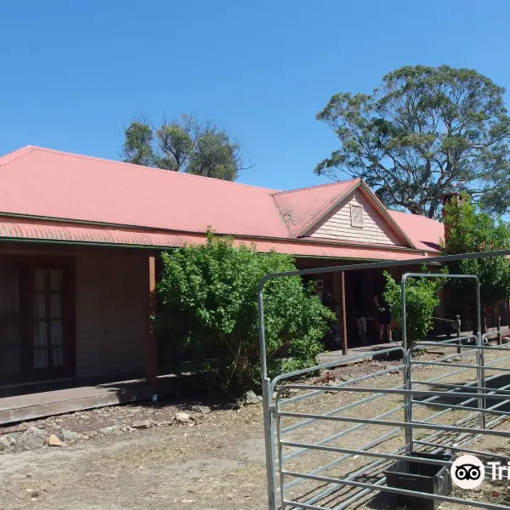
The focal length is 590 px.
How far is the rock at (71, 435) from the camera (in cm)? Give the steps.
Endpoints: (58, 433), (82, 439)
Real span ≈ 33.9 cm
Span in the image = √((82 − 58)² + (439 − 433)²) = 25 px
Depth = focal length × real span / span in the image = 590 × 33.9 / 25 = 800.0 cm
